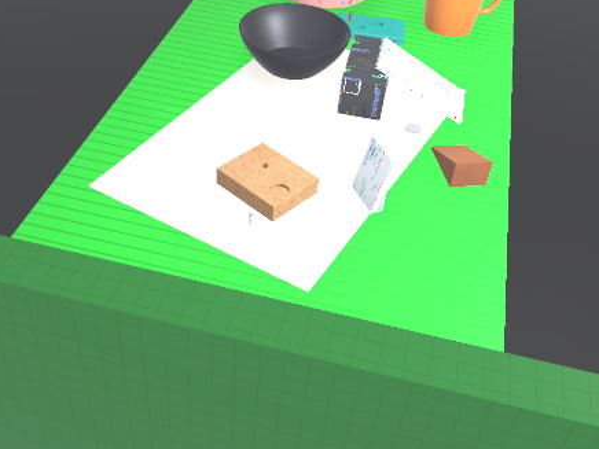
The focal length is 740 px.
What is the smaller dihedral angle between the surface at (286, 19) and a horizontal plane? 60°
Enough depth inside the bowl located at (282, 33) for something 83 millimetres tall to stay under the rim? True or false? false
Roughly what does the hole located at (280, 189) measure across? 22 millimetres
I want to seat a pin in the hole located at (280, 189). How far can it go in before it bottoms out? 5 millimetres
